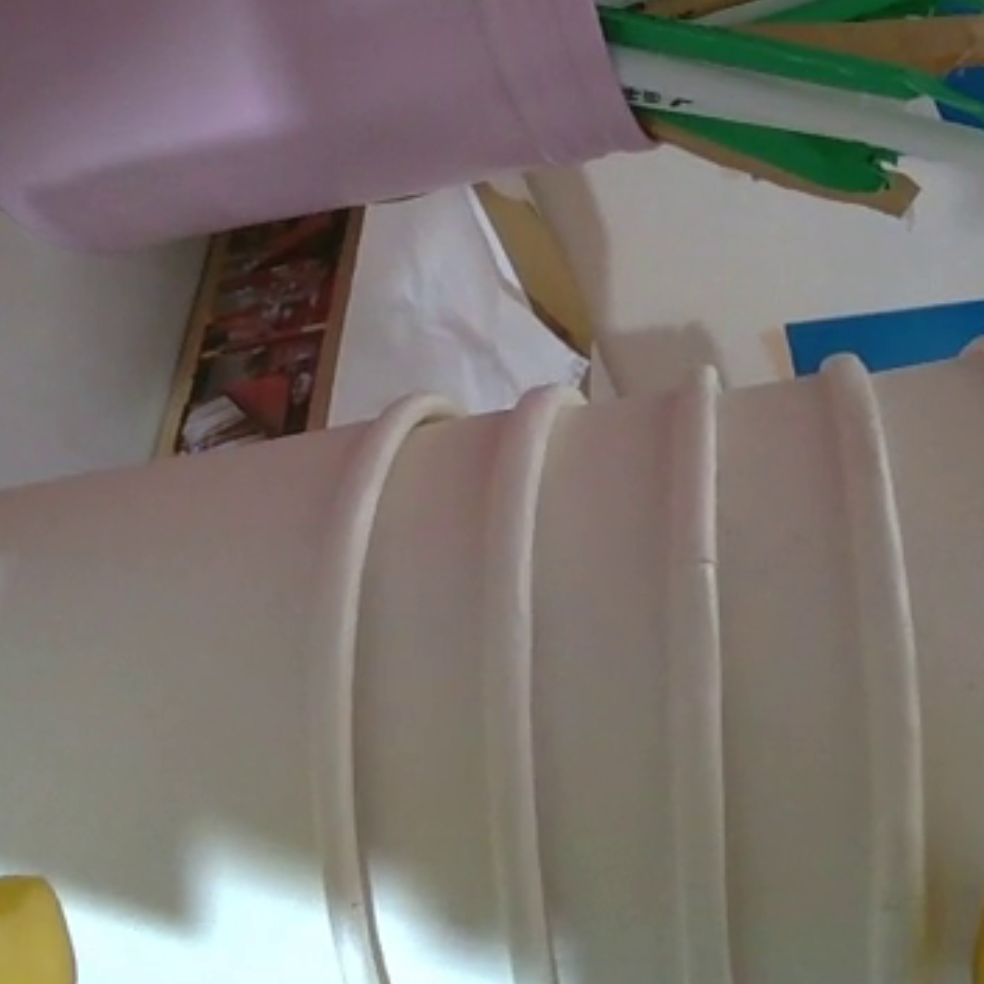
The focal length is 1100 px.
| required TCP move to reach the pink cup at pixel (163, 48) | left: 7 cm / up: 6 cm / forward: 18 cm |
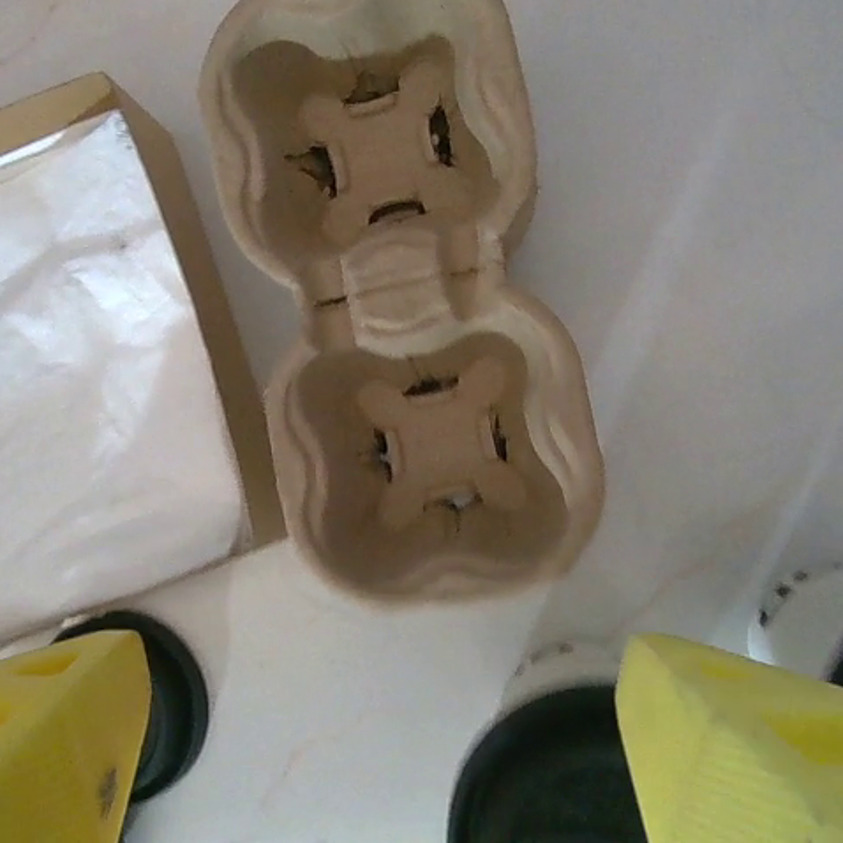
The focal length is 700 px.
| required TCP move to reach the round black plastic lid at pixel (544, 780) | right: 4 cm / down: 9 cm / forward: 5 cm |
